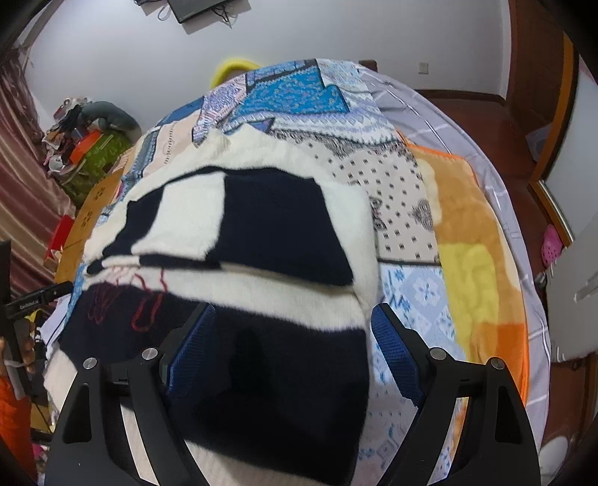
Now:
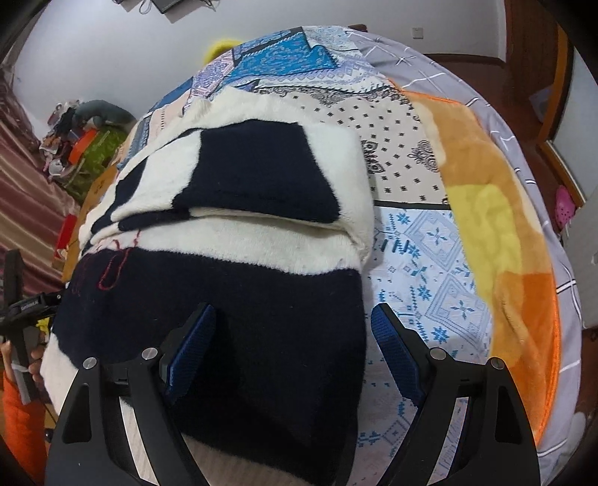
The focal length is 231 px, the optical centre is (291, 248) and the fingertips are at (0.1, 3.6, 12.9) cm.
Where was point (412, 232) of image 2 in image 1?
[406, 288]
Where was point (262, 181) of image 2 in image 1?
[287, 245]
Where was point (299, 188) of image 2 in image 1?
[319, 254]
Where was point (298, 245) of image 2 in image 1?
[316, 304]
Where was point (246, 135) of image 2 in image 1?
[269, 189]
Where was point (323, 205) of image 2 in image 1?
[338, 271]
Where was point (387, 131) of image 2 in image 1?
[392, 188]
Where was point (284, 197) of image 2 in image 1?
[306, 261]
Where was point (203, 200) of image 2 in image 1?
[233, 257]
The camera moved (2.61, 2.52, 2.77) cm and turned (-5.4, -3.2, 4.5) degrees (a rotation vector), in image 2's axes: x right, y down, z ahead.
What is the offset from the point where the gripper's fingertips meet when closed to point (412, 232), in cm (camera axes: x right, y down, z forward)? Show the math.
Same point in image 1: (406, 288)
Lens distortion: too large to triangulate
Depth: about 18.4 cm
Right of the camera: about 10.7 cm
Down from the camera: about -1.5 cm
Offset = (right, down, depth) - fingertips = (10.7, -1.5, 18.4) - (0.1, 3.6, 12.9) = (10.6, -5.1, 5.5) cm
Between the fingers? no
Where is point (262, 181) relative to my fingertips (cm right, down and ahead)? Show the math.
Same point in image 1: (287, 245)
Lens distortion: small
Corrected for the turn = (287, 245) rotated by (5.4, 3.2, -4.5) degrees = (299, 223)
Shift in y = 223 - 181 = 42 px
Pixels from centre = 223 - 248 = -25 px
Depth = (focal length * move down - pixels from centre * move ahead) / shift = (231 * 2.52 - (-25) * 2.77) / 42 = (582.12 - (-69.25)) / 42 = 651.37 / 42 = 15.5 cm
Right of the camera: about -2.1 cm
Down from the camera: about -4.7 cm
Offset = (right, down, depth) - fingertips = (-2.1, -4.7, 15.5) - (0.1, 3.6, 12.9) = (-2.2, -8.3, 2.6) cm
Between the fingers? no
